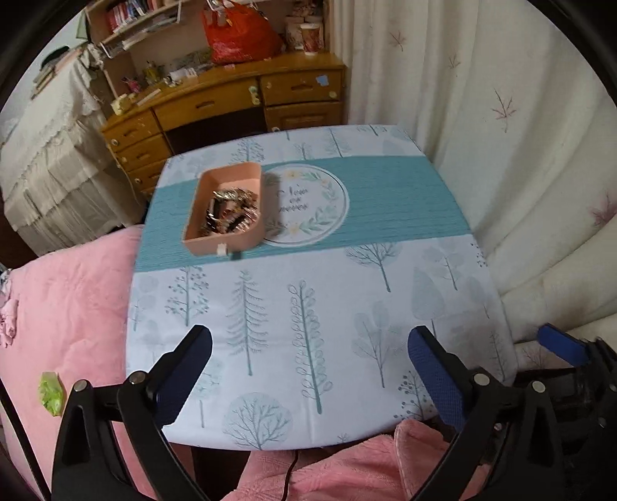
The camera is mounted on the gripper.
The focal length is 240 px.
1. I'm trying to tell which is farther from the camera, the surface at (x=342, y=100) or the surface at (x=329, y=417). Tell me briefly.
The surface at (x=342, y=100), I'd say.
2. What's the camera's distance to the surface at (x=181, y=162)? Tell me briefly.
52.8 centimeters or so.
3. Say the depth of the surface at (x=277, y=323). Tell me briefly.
Depth: 32.9 centimeters.
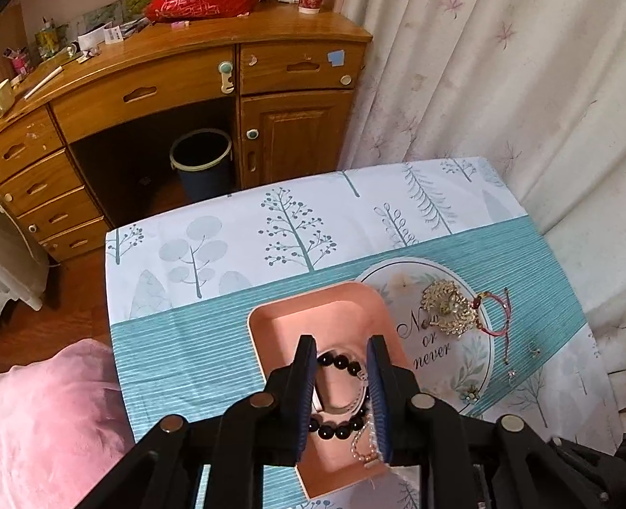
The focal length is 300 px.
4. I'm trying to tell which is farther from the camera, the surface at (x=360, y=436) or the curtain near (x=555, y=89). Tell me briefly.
The curtain near (x=555, y=89), I'd say.
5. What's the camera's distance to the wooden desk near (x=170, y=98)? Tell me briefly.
60.3 centimeters or so.
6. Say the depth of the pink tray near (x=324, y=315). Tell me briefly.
Depth: 30.9 centimeters.
